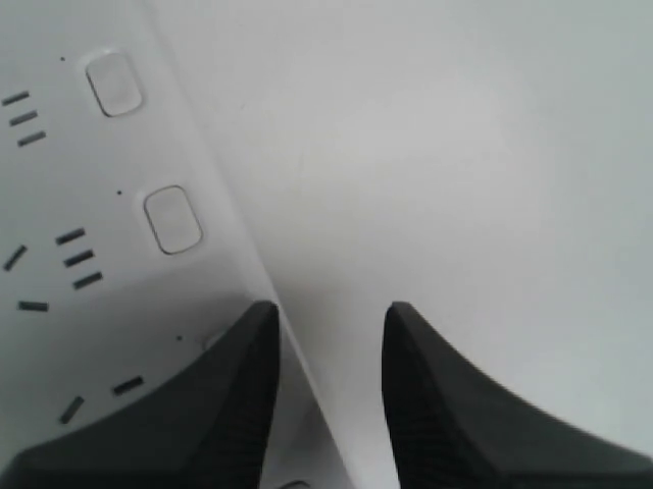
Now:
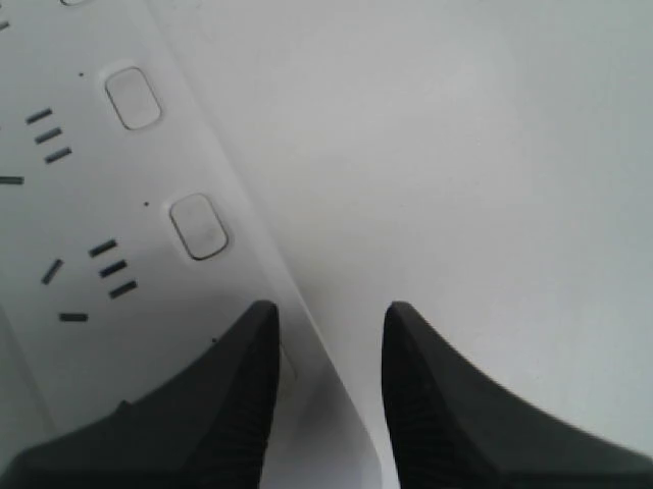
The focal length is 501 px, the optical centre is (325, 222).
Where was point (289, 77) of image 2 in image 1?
[335, 185]
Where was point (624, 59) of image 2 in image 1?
out of view
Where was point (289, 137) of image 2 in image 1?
[333, 248]
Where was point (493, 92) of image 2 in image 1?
[546, 209]
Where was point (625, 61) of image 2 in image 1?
out of view
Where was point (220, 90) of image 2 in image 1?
[265, 197]
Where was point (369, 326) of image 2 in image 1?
hidden
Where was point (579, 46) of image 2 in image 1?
[635, 164]
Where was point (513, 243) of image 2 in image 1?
[566, 374]
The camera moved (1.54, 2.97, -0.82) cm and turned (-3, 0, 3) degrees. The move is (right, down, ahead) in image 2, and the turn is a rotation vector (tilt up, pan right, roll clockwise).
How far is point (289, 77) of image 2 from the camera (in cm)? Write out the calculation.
In image 1: (335, 185)
Lens distortion: small
Without the rotation = (335, 185) rotated by (3, 0, -3) degrees = (332, 158)
Shift in y = 158 - 77 = 81 px
Pixels from centre = 158 - 222 = -64 px
Depth = (focal length · move down - pixels from centre · move ahead) / shift = (501 · 2.97 - (-64) · (-0.82)) / 81 = (1487.97 - 52.48) / 81 = 1435.49 / 81 = 17.7 cm
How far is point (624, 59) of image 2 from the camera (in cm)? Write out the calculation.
In image 1: out of view, so can't triangulate
Estimated depth ≈ 18.9 cm
